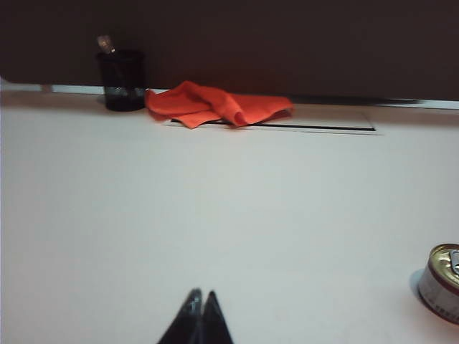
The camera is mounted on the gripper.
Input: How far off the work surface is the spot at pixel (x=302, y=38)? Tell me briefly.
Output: Its height is 13.5 centimetres.
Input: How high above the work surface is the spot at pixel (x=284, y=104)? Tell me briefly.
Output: Its height is 2.3 centimetres.
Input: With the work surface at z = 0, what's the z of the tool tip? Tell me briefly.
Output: I'd estimate 15.1 centimetres.
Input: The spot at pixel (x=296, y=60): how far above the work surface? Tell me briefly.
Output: Its height is 9.5 centimetres.
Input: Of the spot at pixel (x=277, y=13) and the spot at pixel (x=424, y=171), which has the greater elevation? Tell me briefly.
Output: It's the spot at pixel (x=277, y=13).
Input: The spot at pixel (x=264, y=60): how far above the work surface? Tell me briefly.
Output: Its height is 9.3 centimetres.
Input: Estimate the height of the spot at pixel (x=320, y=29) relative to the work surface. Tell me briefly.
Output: It's 15.2 centimetres up.
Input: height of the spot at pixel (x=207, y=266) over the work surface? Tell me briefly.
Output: It's 0.0 centimetres up.
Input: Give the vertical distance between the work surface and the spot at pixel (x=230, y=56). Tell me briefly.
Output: It's 9.8 centimetres up.
